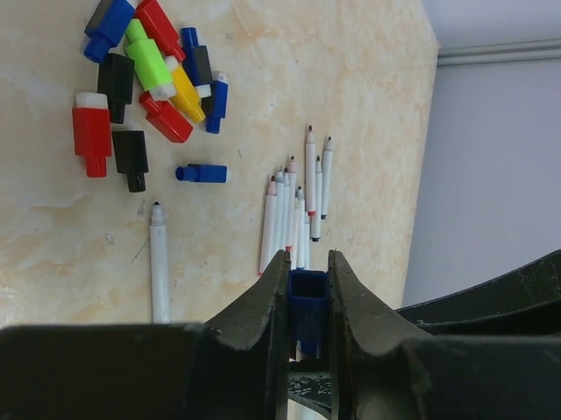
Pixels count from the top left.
Estimate the camera's range to the lone blue cap seen at <202, 172>. A rough figure will do.
about 25 cm
Which is farther out, the uncapped pens seen at <295, 210> or the loose caps seen at <143, 80>?
the uncapped pens
Could you tell me how far apart the loose caps seen at <143, 80> and the spot at pixel <100, 261> really are? A rough figure will do.
about 10 cm
Find the depth of the spot at pixel <56, 215>. A rough figure will do.
about 19 cm
camera-to-single pen seen at <159, 262> minus camera-to-spot at pixel <31, 131>? A rough figure will do.
about 6 cm
